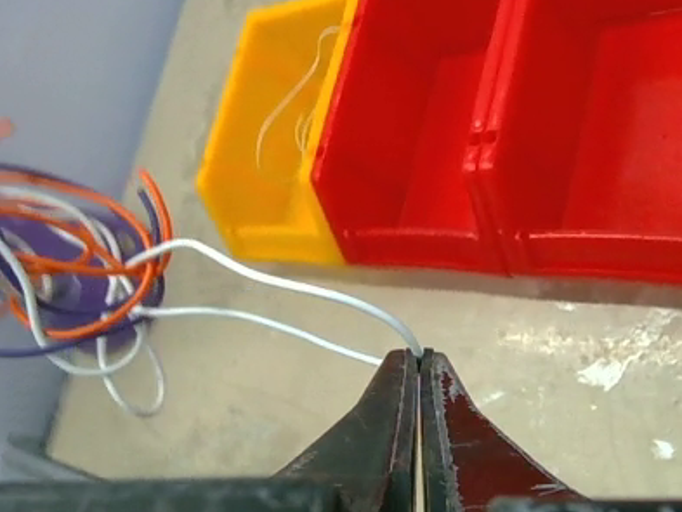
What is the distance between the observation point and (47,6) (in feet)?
2.491

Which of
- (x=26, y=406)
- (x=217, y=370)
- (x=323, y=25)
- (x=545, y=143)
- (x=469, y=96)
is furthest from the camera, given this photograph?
(x=26, y=406)

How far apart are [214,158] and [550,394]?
0.947ft

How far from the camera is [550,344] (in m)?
0.358

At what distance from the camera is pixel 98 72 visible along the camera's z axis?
79.4cm

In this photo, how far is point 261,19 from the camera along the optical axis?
0.512 metres

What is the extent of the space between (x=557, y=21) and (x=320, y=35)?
195 mm

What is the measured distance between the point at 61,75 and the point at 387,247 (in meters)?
0.514

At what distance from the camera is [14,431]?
2.404ft

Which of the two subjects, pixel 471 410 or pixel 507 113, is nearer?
pixel 471 410

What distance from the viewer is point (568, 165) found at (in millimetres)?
374

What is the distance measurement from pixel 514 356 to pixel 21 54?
2.012 ft

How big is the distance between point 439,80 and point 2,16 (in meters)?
0.489

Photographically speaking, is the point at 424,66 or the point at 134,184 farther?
the point at 134,184

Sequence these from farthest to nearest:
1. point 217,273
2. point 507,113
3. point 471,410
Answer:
point 217,273 > point 507,113 > point 471,410

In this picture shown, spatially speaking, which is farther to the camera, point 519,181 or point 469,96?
point 469,96

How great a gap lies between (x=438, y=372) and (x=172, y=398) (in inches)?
19.15

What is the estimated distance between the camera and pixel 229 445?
51.0cm

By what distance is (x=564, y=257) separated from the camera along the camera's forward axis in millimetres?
327

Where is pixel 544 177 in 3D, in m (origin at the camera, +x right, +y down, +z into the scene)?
(0.108, -0.042, 0.354)

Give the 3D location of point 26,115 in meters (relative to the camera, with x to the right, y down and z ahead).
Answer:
(-0.317, -0.142, 0.742)

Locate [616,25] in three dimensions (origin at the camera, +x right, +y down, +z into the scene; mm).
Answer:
(162, -136, 389)

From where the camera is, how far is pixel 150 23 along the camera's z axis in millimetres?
839
